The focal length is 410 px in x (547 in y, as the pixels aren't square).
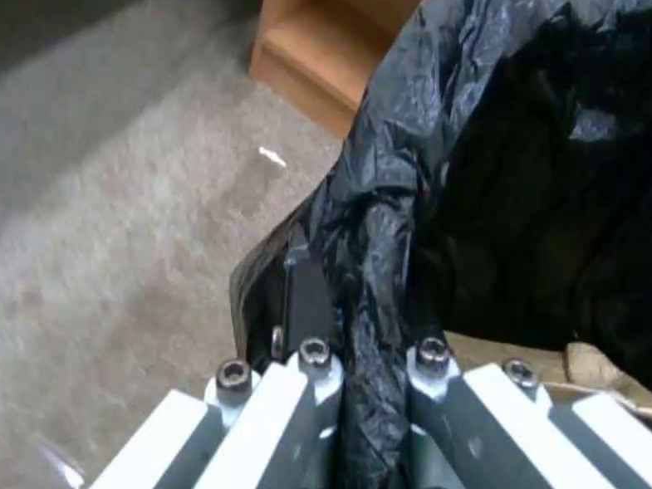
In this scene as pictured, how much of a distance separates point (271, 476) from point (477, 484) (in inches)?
1.68

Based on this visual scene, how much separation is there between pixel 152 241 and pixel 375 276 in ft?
1.384

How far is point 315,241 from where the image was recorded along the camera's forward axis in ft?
0.433

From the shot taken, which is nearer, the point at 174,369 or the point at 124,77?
the point at 174,369

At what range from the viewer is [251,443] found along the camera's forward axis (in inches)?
2.88

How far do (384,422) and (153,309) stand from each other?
389 millimetres

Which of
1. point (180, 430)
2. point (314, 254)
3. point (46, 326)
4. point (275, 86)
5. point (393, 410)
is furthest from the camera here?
point (275, 86)

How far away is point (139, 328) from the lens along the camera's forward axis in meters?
0.415

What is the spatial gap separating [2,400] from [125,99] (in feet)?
1.160

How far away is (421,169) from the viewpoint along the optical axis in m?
0.128

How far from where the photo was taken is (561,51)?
0.157 meters

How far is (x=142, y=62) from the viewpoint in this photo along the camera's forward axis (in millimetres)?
629

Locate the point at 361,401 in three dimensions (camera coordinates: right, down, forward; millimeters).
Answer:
(9, 29, 101)

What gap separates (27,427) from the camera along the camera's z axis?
333 millimetres

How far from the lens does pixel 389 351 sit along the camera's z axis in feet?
0.341

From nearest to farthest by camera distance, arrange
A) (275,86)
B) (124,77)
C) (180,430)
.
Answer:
(180,430) < (124,77) < (275,86)

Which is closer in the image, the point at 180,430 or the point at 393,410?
the point at 180,430

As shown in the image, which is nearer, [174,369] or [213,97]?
[174,369]

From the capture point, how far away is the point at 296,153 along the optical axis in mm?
651

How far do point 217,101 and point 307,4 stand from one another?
0.892 feet

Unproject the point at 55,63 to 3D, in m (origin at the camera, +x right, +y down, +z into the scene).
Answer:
(-0.386, -0.194, 0.561)

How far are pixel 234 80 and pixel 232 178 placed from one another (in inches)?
7.28

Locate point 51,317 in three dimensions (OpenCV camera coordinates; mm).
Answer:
(-271, 54, 385)
